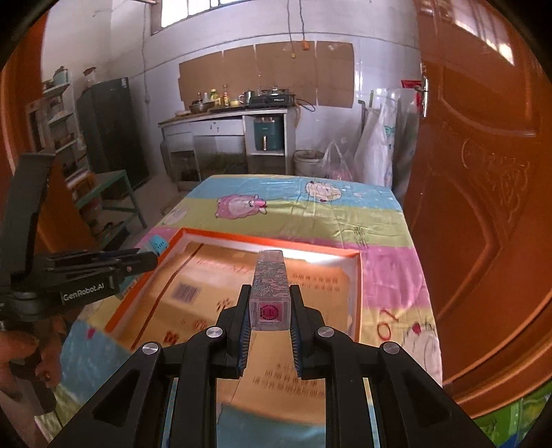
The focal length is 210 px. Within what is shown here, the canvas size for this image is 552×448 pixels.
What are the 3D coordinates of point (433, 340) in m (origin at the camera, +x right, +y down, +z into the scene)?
(0.208, 0.135, 0.192)

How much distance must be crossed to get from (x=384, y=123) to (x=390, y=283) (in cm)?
114.4

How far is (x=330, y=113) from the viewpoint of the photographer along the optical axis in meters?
1.653

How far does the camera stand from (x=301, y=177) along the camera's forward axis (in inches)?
22.11

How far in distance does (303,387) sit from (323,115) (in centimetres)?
200.3

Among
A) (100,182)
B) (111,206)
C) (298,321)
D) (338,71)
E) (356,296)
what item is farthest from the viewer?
(111,206)

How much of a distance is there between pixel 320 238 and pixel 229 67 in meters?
2.112

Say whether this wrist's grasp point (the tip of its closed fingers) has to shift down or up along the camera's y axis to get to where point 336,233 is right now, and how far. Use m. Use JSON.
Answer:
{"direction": "up", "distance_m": 0.042}

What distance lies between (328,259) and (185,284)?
212mm

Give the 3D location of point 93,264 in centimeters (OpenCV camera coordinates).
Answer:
(-13.3, 2.1, 11.7)

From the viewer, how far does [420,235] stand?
28.30 inches

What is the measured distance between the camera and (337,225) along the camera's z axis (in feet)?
1.282

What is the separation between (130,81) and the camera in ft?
5.737

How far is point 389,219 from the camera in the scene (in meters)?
0.400

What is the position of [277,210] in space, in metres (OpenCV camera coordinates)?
(0.011, -0.055, 0.441)

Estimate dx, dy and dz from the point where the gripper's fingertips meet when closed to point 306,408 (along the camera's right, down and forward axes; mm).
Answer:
(34, 135, 30)

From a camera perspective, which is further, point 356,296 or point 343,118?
point 343,118

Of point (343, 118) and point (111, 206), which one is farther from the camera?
point (111, 206)

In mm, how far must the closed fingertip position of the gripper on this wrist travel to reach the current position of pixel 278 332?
126

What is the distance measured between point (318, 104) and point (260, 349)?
1.991m

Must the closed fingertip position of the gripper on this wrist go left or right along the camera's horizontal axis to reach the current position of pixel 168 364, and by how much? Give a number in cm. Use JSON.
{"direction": "left", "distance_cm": 3.7}

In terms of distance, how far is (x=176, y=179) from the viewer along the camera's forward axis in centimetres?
200.6

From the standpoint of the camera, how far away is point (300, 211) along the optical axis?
1.409ft

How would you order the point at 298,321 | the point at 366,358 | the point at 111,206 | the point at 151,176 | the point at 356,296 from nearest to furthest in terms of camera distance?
the point at 366,358, the point at 298,321, the point at 356,296, the point at 111,206, the point at 151,176

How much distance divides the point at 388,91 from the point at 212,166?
1808mm

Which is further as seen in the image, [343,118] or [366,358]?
[343,118]

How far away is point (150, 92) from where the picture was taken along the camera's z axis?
185.8 cm
